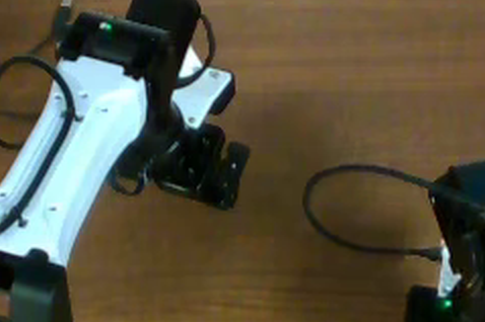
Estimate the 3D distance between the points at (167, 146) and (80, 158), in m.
0.200
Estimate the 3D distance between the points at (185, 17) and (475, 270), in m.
0.319
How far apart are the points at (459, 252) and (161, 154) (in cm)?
27.2
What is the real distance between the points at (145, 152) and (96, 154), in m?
0.180
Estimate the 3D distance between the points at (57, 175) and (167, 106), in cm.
15.4
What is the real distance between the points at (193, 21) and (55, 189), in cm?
26.3
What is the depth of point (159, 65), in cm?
67.9
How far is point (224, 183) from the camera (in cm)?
84.0
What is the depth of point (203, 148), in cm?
83.4
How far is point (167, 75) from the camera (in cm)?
69.1
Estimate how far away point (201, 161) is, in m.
0.830
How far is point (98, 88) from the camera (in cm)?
64.1
